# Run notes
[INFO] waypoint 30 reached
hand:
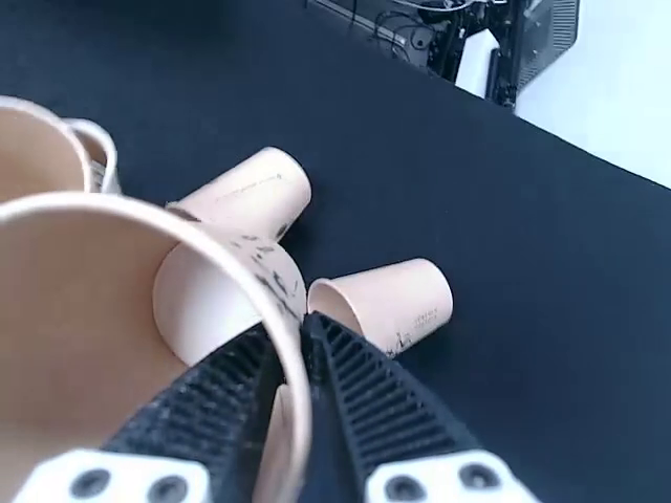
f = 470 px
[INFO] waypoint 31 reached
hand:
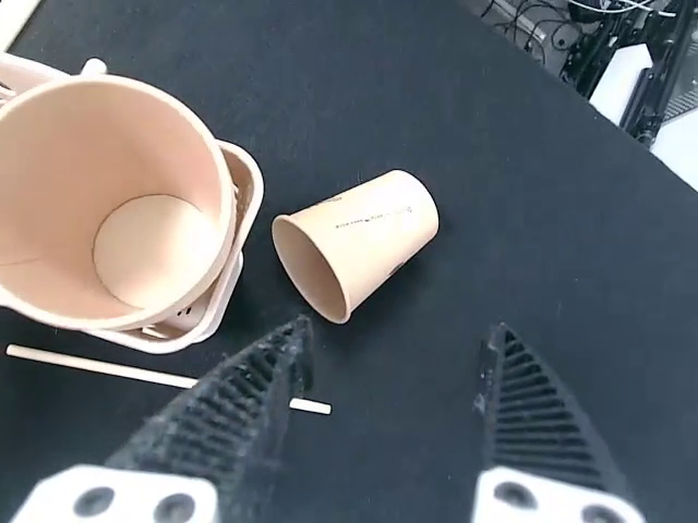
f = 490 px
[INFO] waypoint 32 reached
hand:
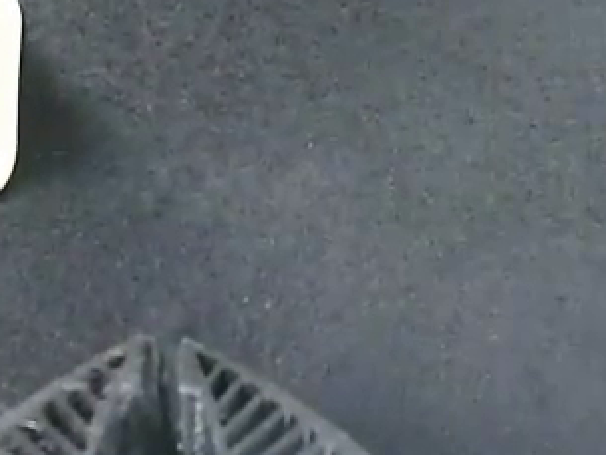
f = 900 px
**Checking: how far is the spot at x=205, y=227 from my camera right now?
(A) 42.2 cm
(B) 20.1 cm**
B

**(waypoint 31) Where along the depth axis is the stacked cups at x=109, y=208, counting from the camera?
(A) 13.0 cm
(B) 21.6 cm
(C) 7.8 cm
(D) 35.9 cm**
B

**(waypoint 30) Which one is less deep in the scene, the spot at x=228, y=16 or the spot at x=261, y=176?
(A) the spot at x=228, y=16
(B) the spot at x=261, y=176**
B

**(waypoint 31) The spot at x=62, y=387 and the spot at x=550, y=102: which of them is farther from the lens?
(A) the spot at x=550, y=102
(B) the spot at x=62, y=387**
A

